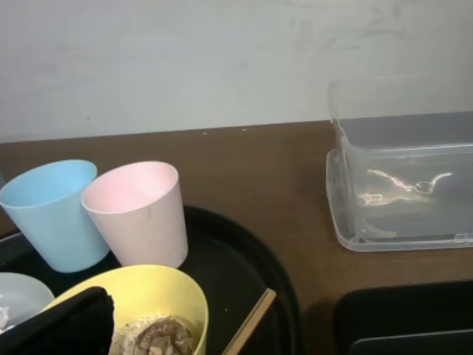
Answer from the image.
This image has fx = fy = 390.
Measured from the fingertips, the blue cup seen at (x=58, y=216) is 29.3 cm away.
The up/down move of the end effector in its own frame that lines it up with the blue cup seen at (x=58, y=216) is 9.6 cm down.
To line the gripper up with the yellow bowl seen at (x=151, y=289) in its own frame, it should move 10.7 cm to the left and 12.9 cm down.
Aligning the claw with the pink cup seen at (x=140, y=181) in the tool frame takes 13.9 cm to the left and 8.2 cm down.
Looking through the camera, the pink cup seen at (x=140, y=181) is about 34.3 cm away.
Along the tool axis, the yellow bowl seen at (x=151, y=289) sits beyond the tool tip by 14.8 cm.
